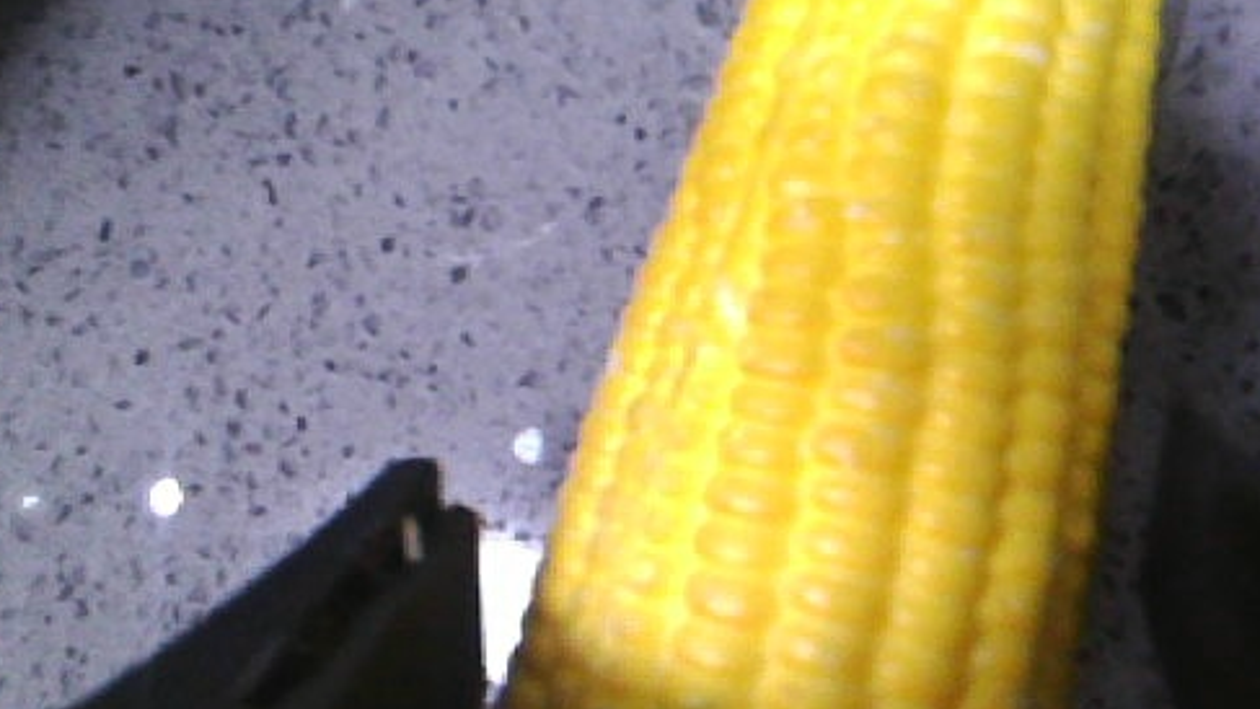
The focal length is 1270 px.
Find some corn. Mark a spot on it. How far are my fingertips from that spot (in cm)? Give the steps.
Where the fingertips would meet: pixel (814, 542), depth: about 11.7 cm
Corn: pixel (803, 617), depth: about 10.2 cm
Forward = object depth - fingertip depth = 10.2 - 11.7 = -1.5 cm
Right of the fingertips: about -0.1 cm
Down from the fingertips: about 0.2 cm
Distance = sqrt(forward^2 + right^2 + down^2) = sqrt((-1.5)^2 + (-0.1)^2 + 0.2^2) = 1.5 cm
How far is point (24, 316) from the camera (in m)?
0.172
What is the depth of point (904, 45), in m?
0.116
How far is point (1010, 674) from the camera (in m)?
0.103
